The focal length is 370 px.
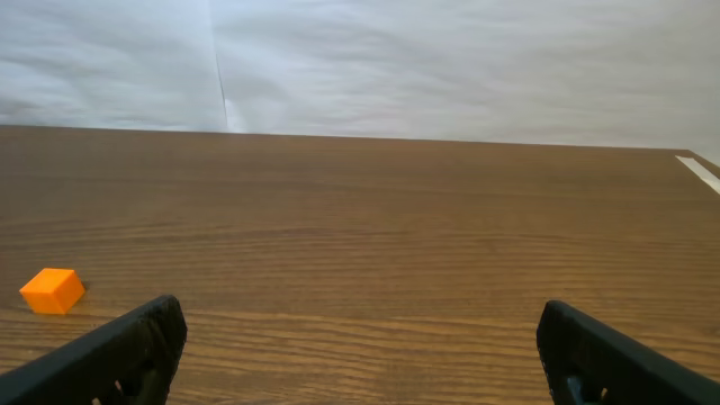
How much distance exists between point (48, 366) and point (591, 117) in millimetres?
720

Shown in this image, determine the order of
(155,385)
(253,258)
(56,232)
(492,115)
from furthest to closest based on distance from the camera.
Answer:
(492,115) → (56,232) → (253,258) → (155,385)

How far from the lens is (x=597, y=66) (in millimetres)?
561

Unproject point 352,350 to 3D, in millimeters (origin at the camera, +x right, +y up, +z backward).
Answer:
(-4, -110, -282)

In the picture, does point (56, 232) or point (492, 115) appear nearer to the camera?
point (56, 232)

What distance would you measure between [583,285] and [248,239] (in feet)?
1.111

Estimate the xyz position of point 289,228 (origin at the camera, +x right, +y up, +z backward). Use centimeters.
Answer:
(-7.7, -2.5, -41.2)

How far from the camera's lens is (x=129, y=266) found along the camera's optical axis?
1.163ft

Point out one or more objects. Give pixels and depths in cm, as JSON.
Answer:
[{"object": "pale strip", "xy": [701, 172], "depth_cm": 56.4}]

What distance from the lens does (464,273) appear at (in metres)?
0.359

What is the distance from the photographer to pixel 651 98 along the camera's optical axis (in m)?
0.586

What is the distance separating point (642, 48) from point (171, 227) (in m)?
0.697

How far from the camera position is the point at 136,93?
1.983ft

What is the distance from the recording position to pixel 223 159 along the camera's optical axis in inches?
21.72

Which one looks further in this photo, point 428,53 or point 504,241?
point 428,53

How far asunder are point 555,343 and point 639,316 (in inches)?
12.19

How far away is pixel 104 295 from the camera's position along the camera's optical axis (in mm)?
323

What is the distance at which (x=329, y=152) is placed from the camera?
22.87 inches
